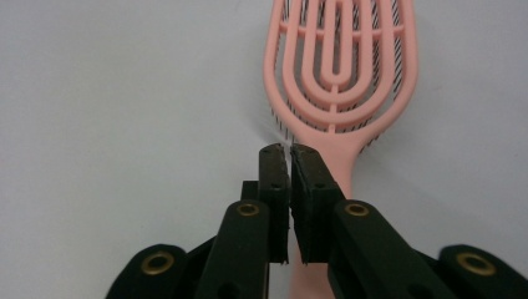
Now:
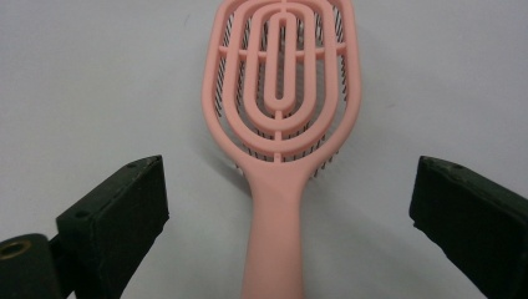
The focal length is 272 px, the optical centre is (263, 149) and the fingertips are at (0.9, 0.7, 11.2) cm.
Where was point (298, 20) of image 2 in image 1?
[354, 3]
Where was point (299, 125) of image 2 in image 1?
[354, 100]
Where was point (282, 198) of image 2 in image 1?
[336, 167]
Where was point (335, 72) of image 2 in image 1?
[392, 54]
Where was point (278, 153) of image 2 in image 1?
[333, 125]
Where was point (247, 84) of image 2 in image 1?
[305, 58]
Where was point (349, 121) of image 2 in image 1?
[403, 101]
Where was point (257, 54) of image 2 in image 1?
[315, 31]
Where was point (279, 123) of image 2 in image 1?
[335, 97]
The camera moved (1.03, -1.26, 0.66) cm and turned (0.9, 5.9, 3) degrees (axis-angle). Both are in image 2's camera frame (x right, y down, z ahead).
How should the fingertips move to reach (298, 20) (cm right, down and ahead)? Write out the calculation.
In image 1: (354, 3)
Lens distortion: small
Corrected for the turn = (354, 3) rotated by (-0.9, -5.9, -3) degrees = (316, 9)
Disparity in x = 316 - 298 = 18 px
Pixels from centre = 316 - 263 = 53 px
Depth = (focal length · move right - pixels from centre · move ahead) / disparity = (272 · 1.03 - 53 · 0.66) / 18 = (280.16 - 34.98) / 18 = 245.18 / 18 = 13.6 cm
Right of the camera = (x - centre x) · depth / focal length = (298 - 263) · 13.6 / 272 = 1.8 cm
Down from the camera = (y - centre y) · depth / focal length = (20 - 149) · 13.6 / 272 = -6.4 cm
Offset = (right, down, depth) - fingertips = (1.8, -6.4, 13.6) - (0.9, 0.7, 11.2) = (0.9, -7.1, 2.4) cm
Would closing now pinch that exact spot? no
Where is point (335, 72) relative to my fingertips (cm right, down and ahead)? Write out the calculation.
In image 1: (392, 54)
Lens distortion: small
Corrected for the turn = (392, 54) rotated by (-0.9, -5.9, -3) degrees = (354, 57)
Disparity in x = 354 - 335 = 19 px
Pixels from centre = 354 - 263 = 91 px
Depth = (focal length · move right - pixels from centre · move ahead) / disparity = (272 · 1.03 - 91 · 0.66) / 19 = (280.16 - 60.06) / 19 = 220.1 / 19 = 11.6 cm
Right of the camera = (x - centre x) · depth / focal length = (335 - 263) · 11.6 / 272 = 3.1 cm
Down from the camera = (y - centre y) · depth / focal length = (72 - 149) · 11.6 / 272 = -3.3 cm
Offset = (right, down, depth) - fingertips = (3.1, -3.3, 11.6) - (0.9, 0.7, 11.2) = (2.2, -4.0, 0.4) cm
Would closing now pinch that exact spot? no
